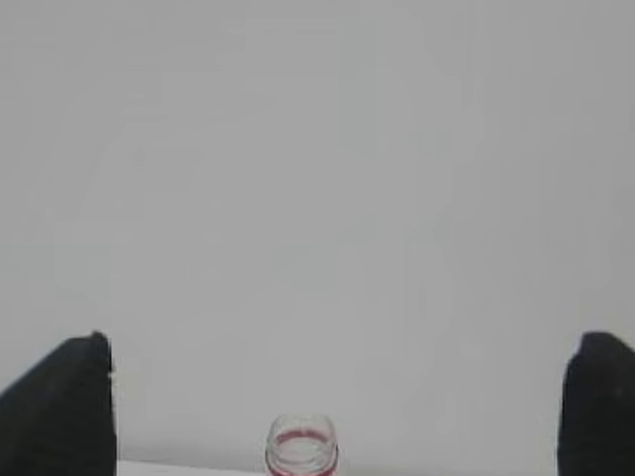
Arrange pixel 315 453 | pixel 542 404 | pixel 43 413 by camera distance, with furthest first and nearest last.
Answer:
1. pixel 542 404
2. pixel 315 453
3. pixel 43 413

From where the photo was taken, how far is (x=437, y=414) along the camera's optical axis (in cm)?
63.1

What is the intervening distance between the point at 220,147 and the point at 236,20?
0.086 metres

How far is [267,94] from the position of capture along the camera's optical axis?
52.2cm

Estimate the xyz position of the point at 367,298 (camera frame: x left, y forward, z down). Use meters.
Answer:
(-0.034, 0.590, 0.041)

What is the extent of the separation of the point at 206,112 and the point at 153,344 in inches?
7.63

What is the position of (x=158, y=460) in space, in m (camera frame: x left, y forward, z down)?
(0.124, 0.698, 0.174)

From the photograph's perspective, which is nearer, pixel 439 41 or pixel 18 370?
pixel 439 41

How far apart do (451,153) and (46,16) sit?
0.840 feet

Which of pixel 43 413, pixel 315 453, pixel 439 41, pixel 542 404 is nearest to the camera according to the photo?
pixel 43 413

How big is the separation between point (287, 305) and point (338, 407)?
93mm

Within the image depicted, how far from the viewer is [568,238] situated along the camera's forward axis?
542mm

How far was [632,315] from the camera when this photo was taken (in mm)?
564

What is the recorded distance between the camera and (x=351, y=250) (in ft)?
1.880

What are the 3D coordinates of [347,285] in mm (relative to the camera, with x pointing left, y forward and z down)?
(-20, 588, 32)

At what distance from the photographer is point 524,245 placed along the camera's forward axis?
550mm

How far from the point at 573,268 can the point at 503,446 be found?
0.521 feet

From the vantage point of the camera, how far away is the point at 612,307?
1.847 feet

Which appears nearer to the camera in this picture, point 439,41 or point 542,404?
point 439,41

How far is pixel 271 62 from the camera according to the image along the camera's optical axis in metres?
0.511

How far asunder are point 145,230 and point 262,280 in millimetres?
86

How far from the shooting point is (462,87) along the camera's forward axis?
0.501m
